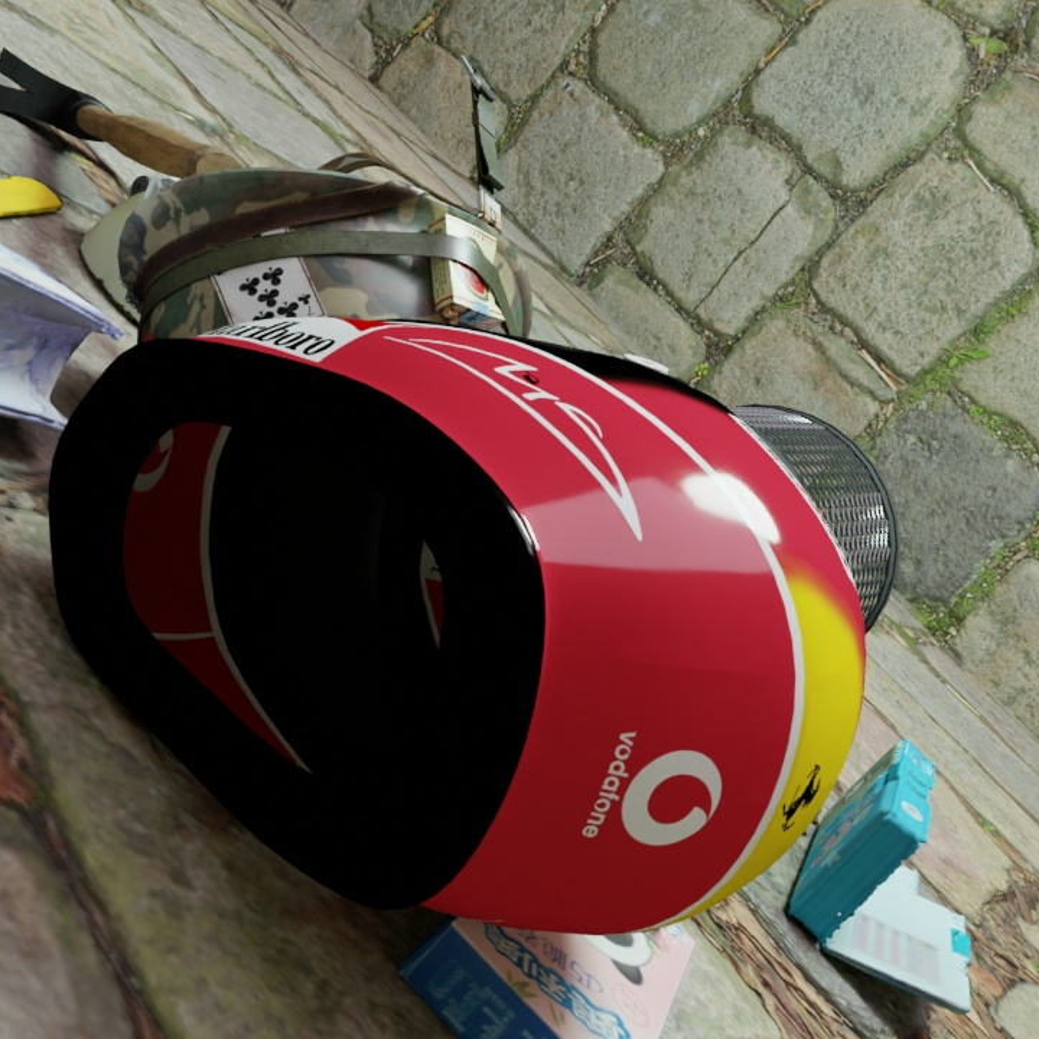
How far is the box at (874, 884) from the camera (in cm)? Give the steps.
Endpoints: (905, 740), (962, 1014)
True size ≈ 18.2 cm
Size in pixels = √((962 - 905)² + (1014 - 740)²) = 280 px
Focal length ≈ 1320 px
Depth = focal length · true size / size in pixels = 1320 · 18.2 / 280 = 85.8 cm
